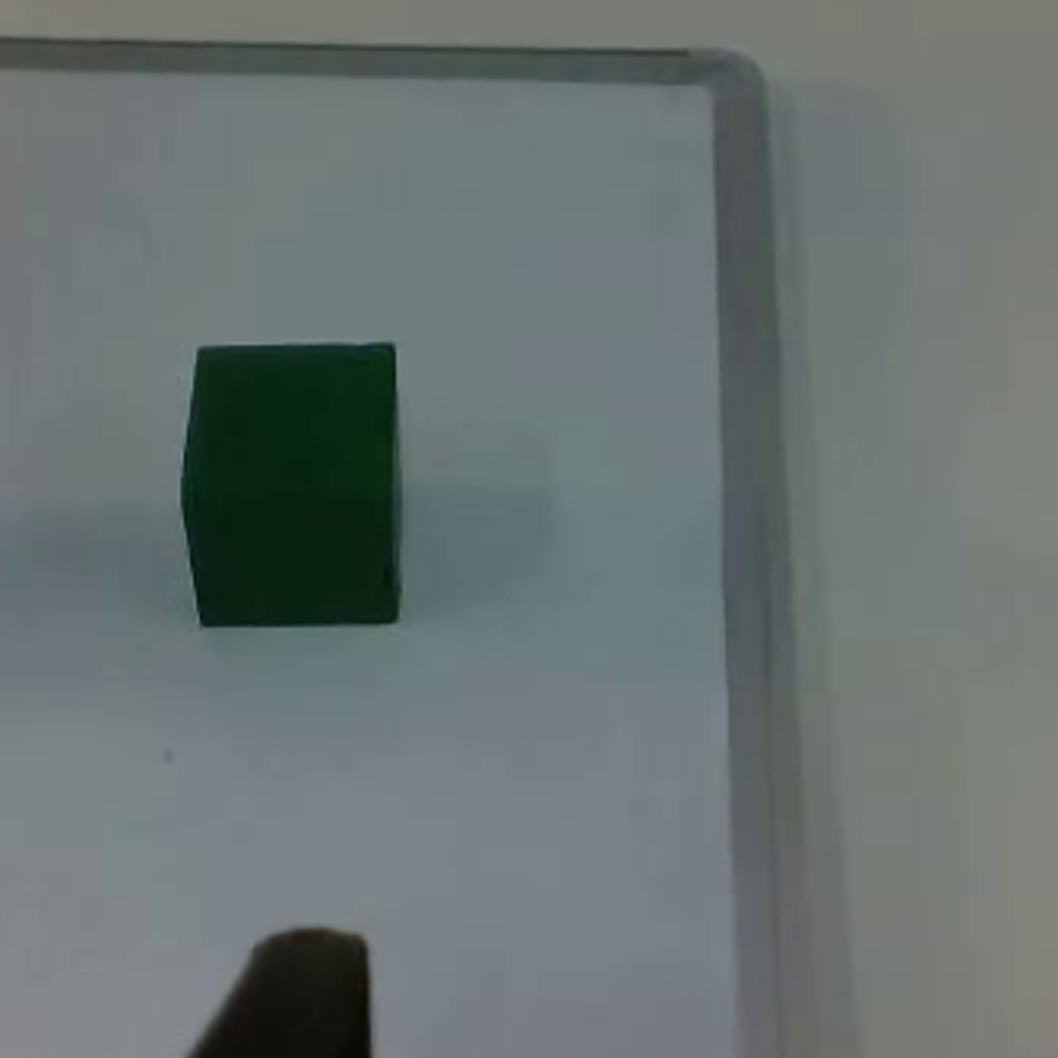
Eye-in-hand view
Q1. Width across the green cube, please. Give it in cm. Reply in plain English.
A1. The true width of the green cube is 4.9 cm.

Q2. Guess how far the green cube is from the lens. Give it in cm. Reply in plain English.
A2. Seen from the camera, the green cube lies at a depth of 43.8 cm.

